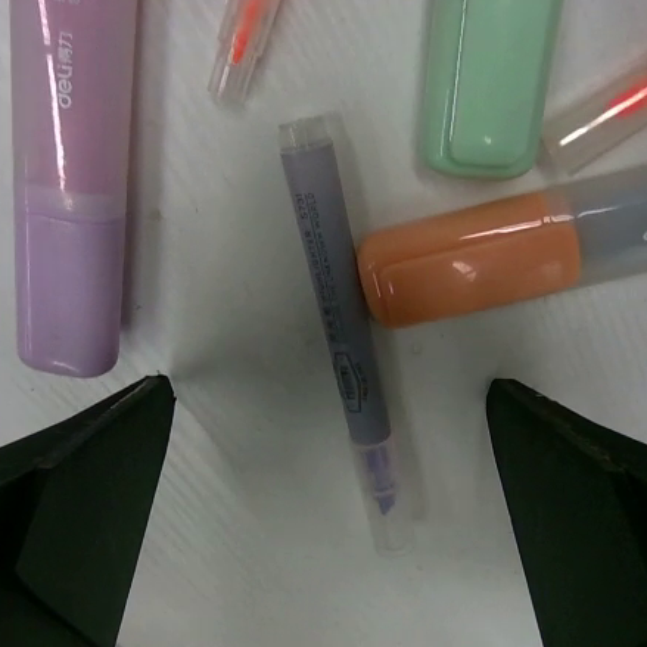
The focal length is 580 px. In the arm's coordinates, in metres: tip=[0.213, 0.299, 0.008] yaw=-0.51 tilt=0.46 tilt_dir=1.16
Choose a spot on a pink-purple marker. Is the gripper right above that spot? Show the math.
Pink-purple marker: at (75, 165)
Spot straight below the gripper: (327, 384)
Error right in the picture ≈ -0.050 m
Error up in the picture ≈ 0.059 m
Picture right, in the arm's axes = (cos(yaw), sin(yaw)) = (cos(-0.51), sin(-0.51)) = (0.873, -0.488)
Picture up, in the arm's axes = (-sin(yaw), cos(yaw)) = (0.488, 0.873)
Move = error right × picture right + error up × picture up = -0.050 × (0.873, -0.488) + 0.059 × (0.488, 0.873) = (-0.015, 0.076) m
New position = tip + move = (0.213, 0.299) + (-0.015, 0.076) = (0.198, 0.375) m
Length of the move = √((-0.015)² + 0.076²) = 0.077 m
Lined up (within 0.02 m)? 0.077 ≥ 0.02, so no
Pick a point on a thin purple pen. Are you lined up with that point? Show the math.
Thin purple pen: at (342, 332)
Spot straight below the gripper: (327, 384)
Error right in the picture ≈ 0.004 m
Error up in the picture ≈ 0.019 m
Picture right, in the arm's axes = (cos(yaw), sin(yaw)) = (cos(-0.51), sin(-0.51)) = (0.873, -0.488)
Picture up, in the arm's axes = (-sin(yaw), cos(yaw)) = (0.488, 0.873)
Move = error right × picture right + error up × picture up = 0.004 × (0.873, -0.488) + 0.019 × (0.488, 0.873) = (0.013, 0.015) m
New position = tip + move = (0.213, 0.299) + (0.013, 0.015) = (0.226, 0.314) m
Length of the move = √(0.013² + 0.015²) = 0.01985 m
Lined up (within 0.02 m)? 0.01985 < 0.02, so yes
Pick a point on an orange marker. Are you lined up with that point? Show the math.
Orange marker: at (481, 261)
Spot straight below the gripper: (327, 384)
Error right in the picture ≈ 0.033 m
Error up in the picture ≈ 0.039 m
Picture right, in the arm's axes = (cos(yaw), sin(yaw)) = (cos(-0.51), sin(-0.51)) = (0.873, -0.488)
Picture up, in the arm's axes = (-sin(yaw), cos(yaw)) = (0.488, 0.873)
Move = error right × picture right + error up × picture up = 0.033 × (0.873, -0.488) + 0.039 × (0.488, 0.873) = (0.048, 0.018) m
New position = tip + move = (0.213, 0.299) + (0.048, 0.018) = (0.261, 0.317) m
Length of the move = √(0.048² + 0.018²) = 0.051 m
Lined up (within 0.02 m)? 0.051 ≥ 0.02, so no
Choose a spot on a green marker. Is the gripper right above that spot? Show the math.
Green marker: at (492, 53)
Spot straight below the gripper: (327, 384)
Error right in the picture ≈ 0.032 m
Error up in the picture ≈ 0.078 m
Picture right, in the arm's axes = (cos(yaw), sin(yaw)) = (cos(-0.51), sin(-0.51)) = (0.873, -0.488)
Picture up, in the arm's axes = (-sin(yaw), cos(yaw)) = (0.488, 0.873)
Move = error right × picture right + error up × picture up = 0.032 × (0.873, -0.488) + 0.078 × (0.488, 0.873) = (0.066, 0.052) m
New position = tip + move = (0.213, 0.299) + (0.066, 0.052) = (0.279, 0.351) m
Length of the move = √(0.066² + 0.052²) = 0.084 m
Lined up (within 0.02 m)? 0.084 ≥ 0.02, so no
